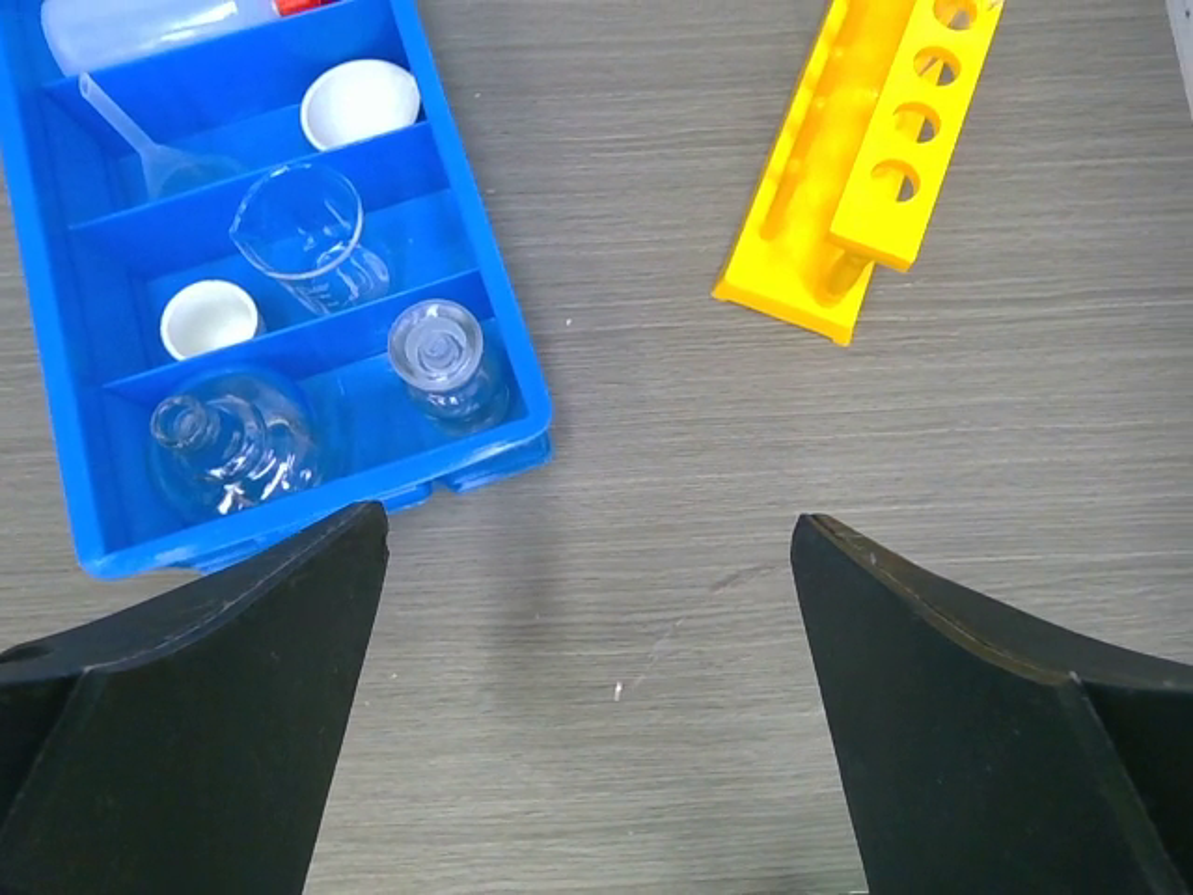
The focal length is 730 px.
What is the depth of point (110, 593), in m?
0.368
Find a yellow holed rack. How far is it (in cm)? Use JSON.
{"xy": [850, 185], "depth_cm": 31.9}
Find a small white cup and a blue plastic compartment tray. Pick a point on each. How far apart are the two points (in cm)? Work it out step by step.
Small white cup: at (213, 316), depth ≈ 35.7 cm
Blue plastic compartment tray: at (105, 252), depth ≈ 35.9 cm
Gap in the image plane ≈ 6.4 cm
Depth gap = 35.9 - 35.7 = 0.2 cm
Straight-line distance = √(gap in the image plane² + depth gap²) = √(6.4² + 0.2²) = 6.4 cm
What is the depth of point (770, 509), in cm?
37.9
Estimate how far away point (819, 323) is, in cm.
39.1
